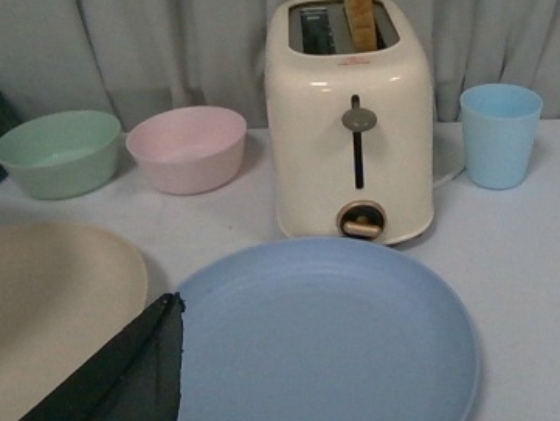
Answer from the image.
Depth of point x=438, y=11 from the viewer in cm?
60.6
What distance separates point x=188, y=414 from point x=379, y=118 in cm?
23.2
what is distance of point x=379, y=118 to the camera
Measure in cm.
44.0
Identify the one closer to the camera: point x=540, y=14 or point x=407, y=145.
point x=407, y=145
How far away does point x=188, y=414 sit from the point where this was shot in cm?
40.2
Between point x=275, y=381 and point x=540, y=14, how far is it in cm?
44.4
